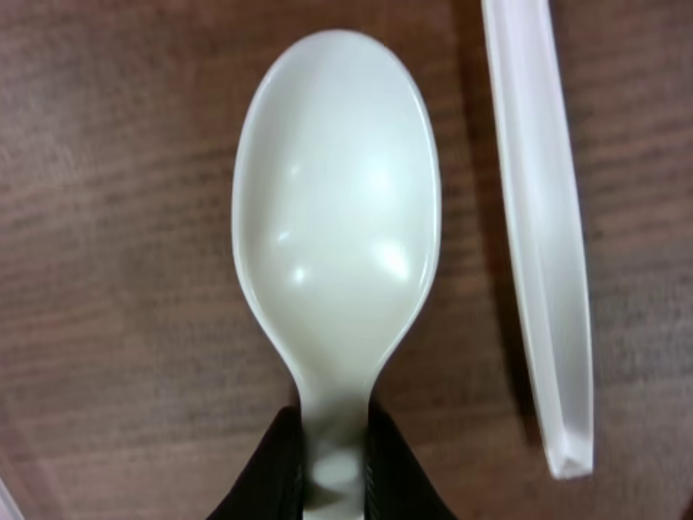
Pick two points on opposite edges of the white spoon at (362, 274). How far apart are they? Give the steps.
True size ≈ 3.4 cm
Edges: (238, 274), (433, 274)
Size in pixels = 433 − 238 = 195 px
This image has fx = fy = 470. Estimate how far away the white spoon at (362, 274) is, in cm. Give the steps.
Depth = focal length × true size / size in pixels = 470 × 3.4 / 195 = 8.2 cm
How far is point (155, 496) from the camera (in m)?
0.108
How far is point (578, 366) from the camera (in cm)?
8.6
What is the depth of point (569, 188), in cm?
7.6
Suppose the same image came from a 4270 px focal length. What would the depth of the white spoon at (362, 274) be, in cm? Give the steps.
Depth = focal length × true size / size in pixels = 4270 × 3.4 / 195 = 74.5 cm
